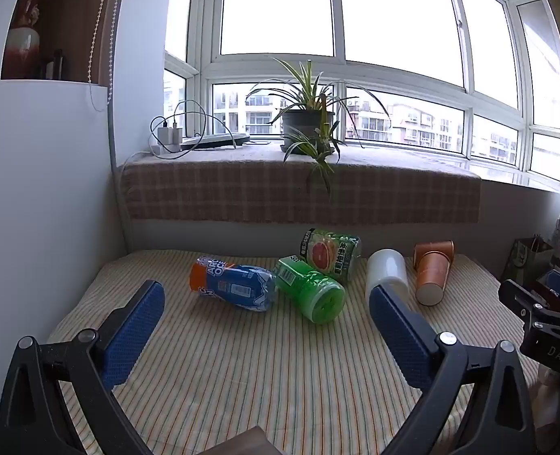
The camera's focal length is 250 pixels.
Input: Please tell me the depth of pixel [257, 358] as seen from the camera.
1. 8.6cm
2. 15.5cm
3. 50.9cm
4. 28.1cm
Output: 4. 28.1cm
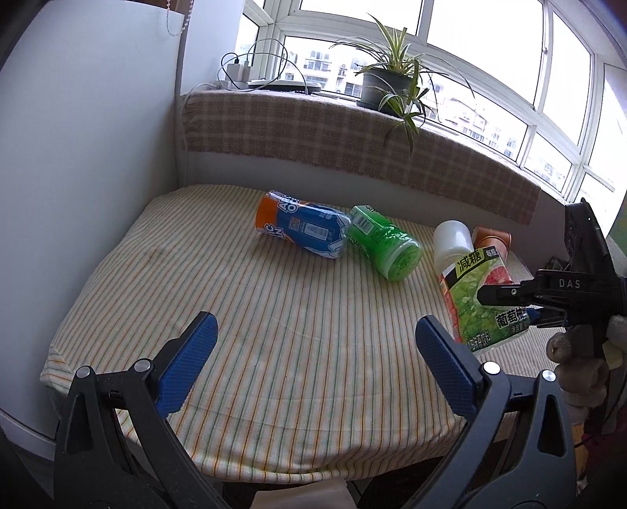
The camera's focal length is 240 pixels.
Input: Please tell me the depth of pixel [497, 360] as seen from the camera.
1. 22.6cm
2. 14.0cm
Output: 1. 22.6cm
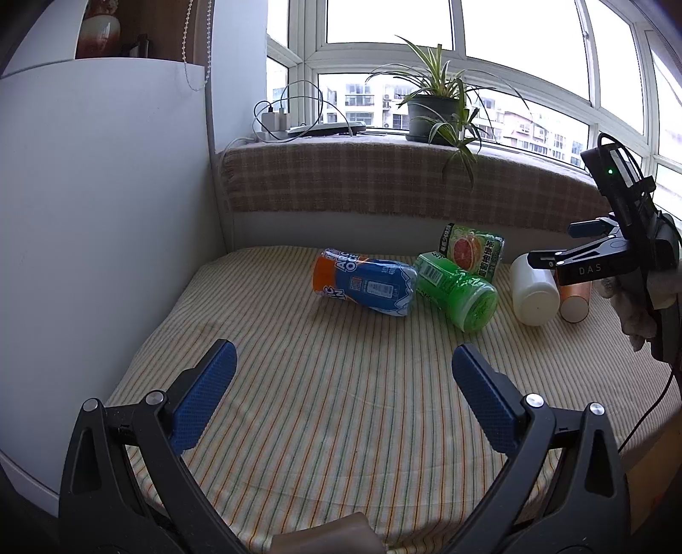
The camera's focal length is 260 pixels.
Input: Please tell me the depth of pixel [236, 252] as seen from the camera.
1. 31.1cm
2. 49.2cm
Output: 2. 49.2cm
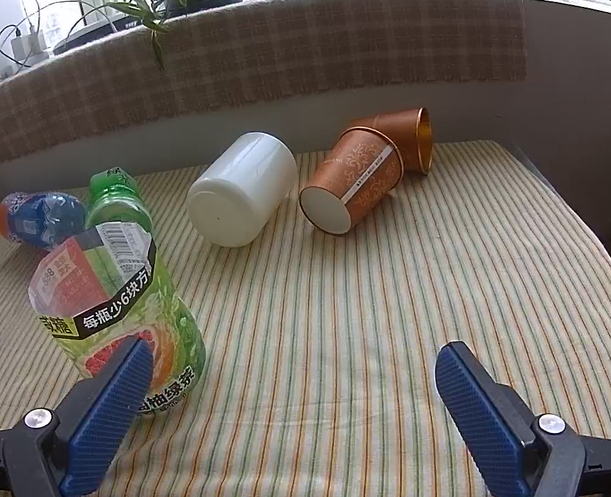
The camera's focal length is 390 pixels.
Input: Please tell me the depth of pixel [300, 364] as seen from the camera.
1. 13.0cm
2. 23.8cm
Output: 2. 23.8cm
